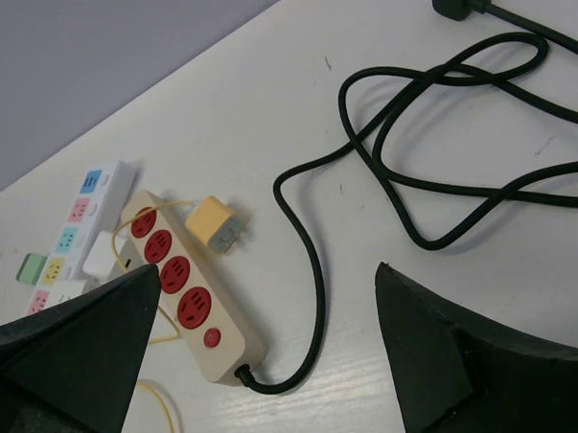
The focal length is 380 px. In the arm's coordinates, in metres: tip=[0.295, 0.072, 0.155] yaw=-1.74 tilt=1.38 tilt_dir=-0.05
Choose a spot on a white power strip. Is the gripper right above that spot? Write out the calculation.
White power strip: at (102, 195)
Where the gripper would land: (383, 339)
Error right in the image: about -0.322 m
Error up in the image: about 0.199 m
Image right, in the arm's axes = (cos(yaw), sin(yaw)) = (cos(-1.74), sin(-1.74)) = (-0.168, -0.986)
Image up, in the arm's axes = (-sin(yaw), cos(yaw)) = (0.986, -0.168)
Move = error right * image right + error up * image up = -0.322 * (-0.168, -0.986) + 0.199 * (0.986, -0.168) = (0.250, 0.284) m
New position = tip + move = (0.295, 0.072) + (0.250, 0.284) = (0.545, 0.356) m
Distance to move = sqrt(0.250^2 + 0.284^2) = 0.378 m
Lined up (within 0.02 m)? 0.378 >= 0.02, so no
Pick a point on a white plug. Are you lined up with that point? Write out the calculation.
White plug: at (102, 265)
Where the gripper would land: (383, 339)
Error right in the image: about -0.288 m
Error up in the image: about 0.098 m
Image right, in the arm's axes = (cos(yaw), sin(yaw)) = (cos(-1.74), sin(-1.74)) = (-0.168, -0.986)
Image up, in the arm's axes = (-sin(yaw), cos(yaw)) = (0.986, -0.168)
Move = error right * image right + error up * image up = -0.288 * (-0.168, -0.986) + 0.098 * (0.986, -0.168) = (0.145, 0.268) m
New position = tip + move = (0.295, 0.072) + (0.145, 0.268) = (0.440, 0.340) m
Distance to move = sqrt(0.145^2 + 0.268^2) = 0.305 m
Lined up (within 0.02 m)? 0.305 >= 0.02, so no
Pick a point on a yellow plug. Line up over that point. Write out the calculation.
Yellow plug: at (212, 222)
Where the gripper would land: (383, 339)
Error right in the image: about -0.139 m
Error up in the image: about 0.114 m
Image right, in the arm's axes = (cos(yaw), sin(yaw)) = (cos(-1.74), sin(-1.74)) = (-0.168, -0.986)
Image up, in the arm's axes = (-sin(yaw), cos(yaw)) = (0.986, -0.168)
Move = error right * image right + error up * image up = -0.139 * (-0.168, -0.986) + 0.114 * (0.986, -0.168) = (0.136, 0.118) m
New position = tip + move = (0.295, 0.072) + (0.136, 0.118) = (0.431, 0.190) m
Distance to move = sqrt(0.136^2 + 0.118^2) = 0.180 m
Lined up before the move (within 0.02 m)? 0.180 >= 0.02, so no
